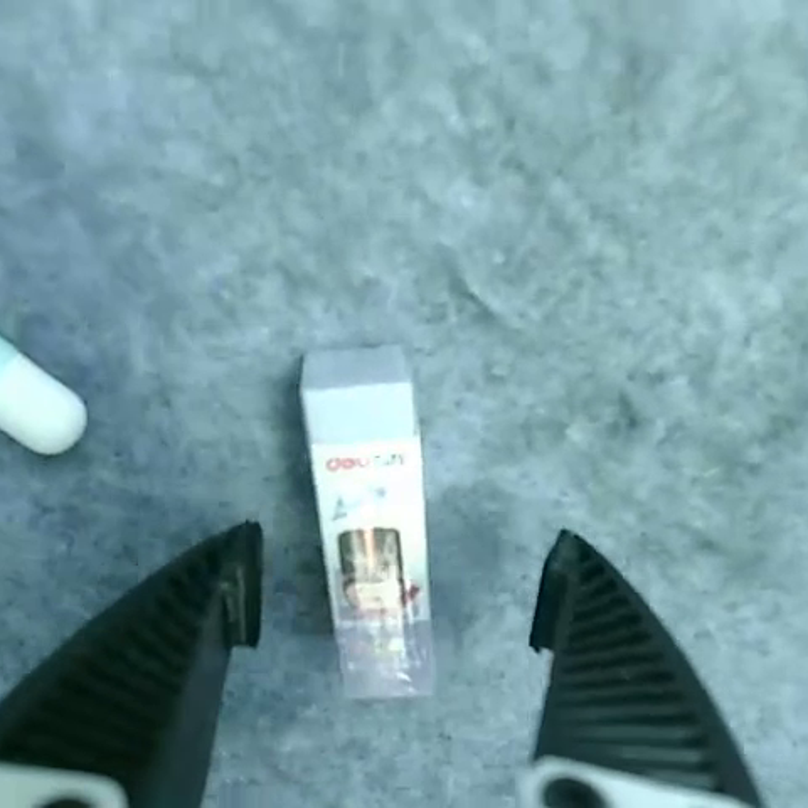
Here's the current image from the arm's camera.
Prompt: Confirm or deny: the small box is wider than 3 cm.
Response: no

